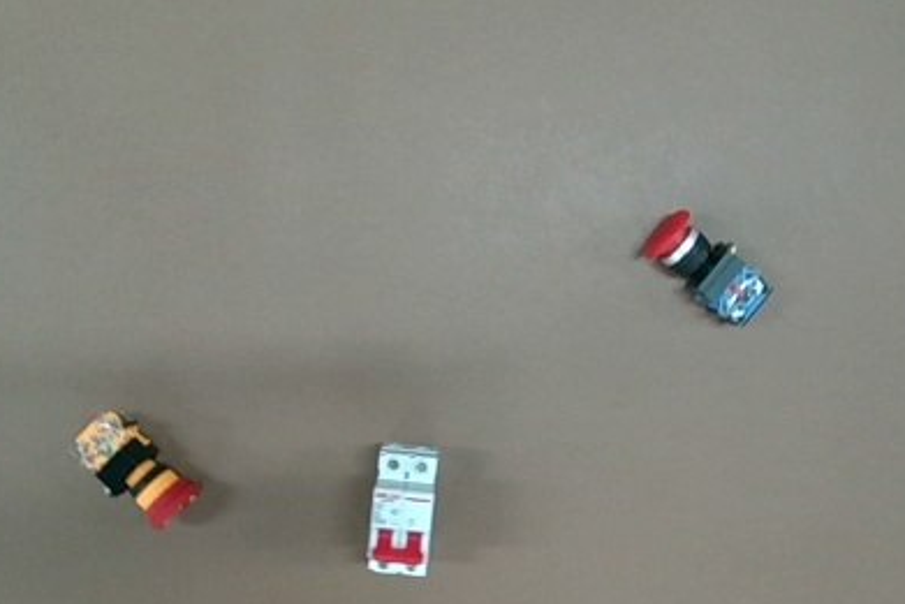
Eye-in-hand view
What's the white breaker's width?
(A) 1.8 centimeters
(B) 3.4 centimeters
(C) 6.6 centimeters
(B)
How long is the white breaker?
(A) 7.8 centimeters
(B) 12.5 centimeters
(C) 4.8 centimeters
(A)
